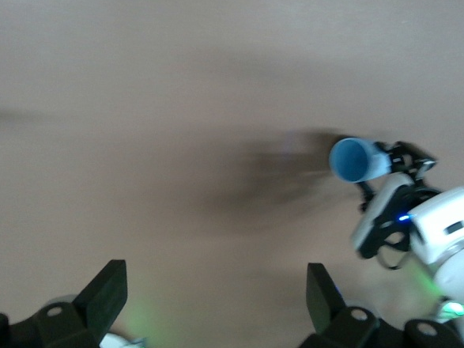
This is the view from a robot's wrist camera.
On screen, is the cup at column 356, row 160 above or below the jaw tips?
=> Above.
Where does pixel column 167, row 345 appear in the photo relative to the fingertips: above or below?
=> Below.
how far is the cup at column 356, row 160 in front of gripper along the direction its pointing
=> Roughly 33.8 cm.
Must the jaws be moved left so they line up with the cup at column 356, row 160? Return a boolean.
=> false
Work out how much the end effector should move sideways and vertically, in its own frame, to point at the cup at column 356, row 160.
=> 20.6 cm right and 3.9 cm up.
